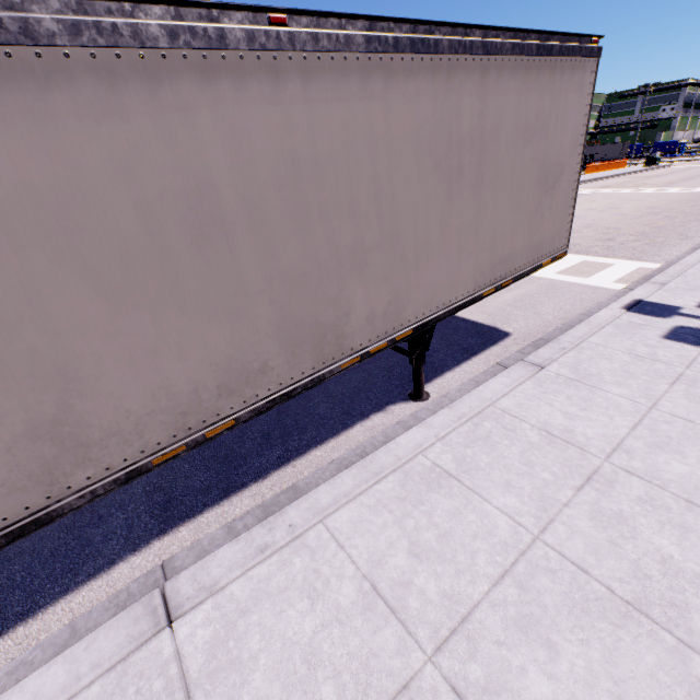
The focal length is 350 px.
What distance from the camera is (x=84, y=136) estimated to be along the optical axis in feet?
6.38

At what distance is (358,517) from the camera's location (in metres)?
3.09

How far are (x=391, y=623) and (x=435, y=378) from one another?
3578 millimetres

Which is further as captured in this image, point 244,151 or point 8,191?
point 244,151

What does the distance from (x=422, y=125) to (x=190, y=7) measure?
2036 mm

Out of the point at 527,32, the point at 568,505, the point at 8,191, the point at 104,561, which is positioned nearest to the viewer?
the point at 8,191

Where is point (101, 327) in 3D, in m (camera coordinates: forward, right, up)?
(2.28, -1.62, 0.15)

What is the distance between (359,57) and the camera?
2.72 metres

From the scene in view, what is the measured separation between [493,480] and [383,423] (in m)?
1.61

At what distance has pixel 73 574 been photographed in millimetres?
3178

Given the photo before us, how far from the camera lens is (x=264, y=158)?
2543 mm

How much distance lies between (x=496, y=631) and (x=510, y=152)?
470cm

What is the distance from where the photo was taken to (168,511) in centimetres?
364

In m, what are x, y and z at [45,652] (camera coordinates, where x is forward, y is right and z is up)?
(2.60, -2.26, -2.25)

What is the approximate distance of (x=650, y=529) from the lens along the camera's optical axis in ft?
9.09

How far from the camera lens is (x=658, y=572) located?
249 centimetres

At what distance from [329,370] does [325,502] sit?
1242 mm

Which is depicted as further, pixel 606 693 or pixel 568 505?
pixel 568 505

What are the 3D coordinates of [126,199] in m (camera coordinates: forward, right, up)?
(2.14, -1.37, 0.92)

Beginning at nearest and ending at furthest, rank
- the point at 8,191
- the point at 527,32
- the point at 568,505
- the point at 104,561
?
the point at 8,191
the point at 568,505
the point at 104,561
the point at 527,32

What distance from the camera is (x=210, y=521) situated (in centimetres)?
350

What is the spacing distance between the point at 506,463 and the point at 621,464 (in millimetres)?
1055

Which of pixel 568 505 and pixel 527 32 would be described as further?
pixel 527 32
